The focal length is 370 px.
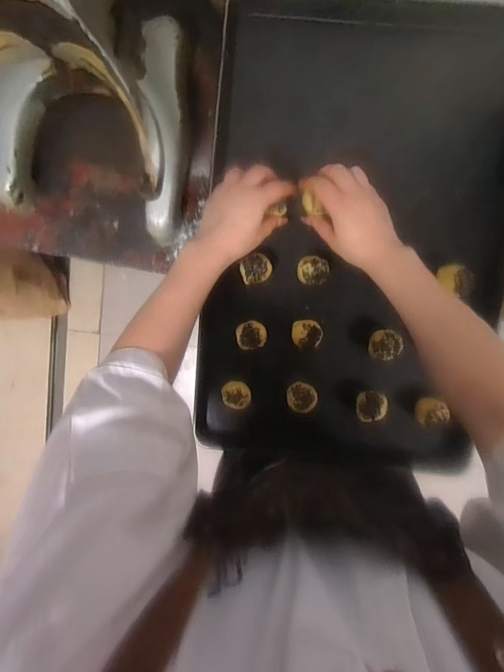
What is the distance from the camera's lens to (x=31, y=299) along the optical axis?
114.5 cm

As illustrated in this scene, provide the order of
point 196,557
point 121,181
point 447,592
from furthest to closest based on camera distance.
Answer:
point 121,181 → point 196,557 → point 447,592

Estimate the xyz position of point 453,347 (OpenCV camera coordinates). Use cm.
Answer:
(18.8, 1.1, 35.0)

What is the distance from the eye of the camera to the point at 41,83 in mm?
738

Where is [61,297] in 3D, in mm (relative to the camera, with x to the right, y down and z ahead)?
(-652, -130, 1277)

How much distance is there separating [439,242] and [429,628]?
0.454 meters

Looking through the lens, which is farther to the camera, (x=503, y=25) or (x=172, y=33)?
(x=172, y=33)

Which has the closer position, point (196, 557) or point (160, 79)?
point (196, 557)

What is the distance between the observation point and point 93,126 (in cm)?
78.8

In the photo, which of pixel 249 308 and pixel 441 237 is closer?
pixel 441 237

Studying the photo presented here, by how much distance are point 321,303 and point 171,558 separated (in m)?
0.431

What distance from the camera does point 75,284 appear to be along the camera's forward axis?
4.378ft

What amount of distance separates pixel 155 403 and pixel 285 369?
0.314 meters

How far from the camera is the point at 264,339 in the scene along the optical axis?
1.679ft

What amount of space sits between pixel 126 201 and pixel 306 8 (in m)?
0.538

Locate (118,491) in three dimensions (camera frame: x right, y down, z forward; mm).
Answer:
(-102, 118, 285)

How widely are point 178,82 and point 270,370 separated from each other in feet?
1.904

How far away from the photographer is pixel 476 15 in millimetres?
417

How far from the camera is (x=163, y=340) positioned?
385 millimetres

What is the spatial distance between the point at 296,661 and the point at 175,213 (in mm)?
753

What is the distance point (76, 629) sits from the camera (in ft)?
0.655

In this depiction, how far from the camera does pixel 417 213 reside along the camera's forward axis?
524 millimetres

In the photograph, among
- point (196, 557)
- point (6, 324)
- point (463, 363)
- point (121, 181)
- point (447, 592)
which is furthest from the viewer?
point (6, 324)
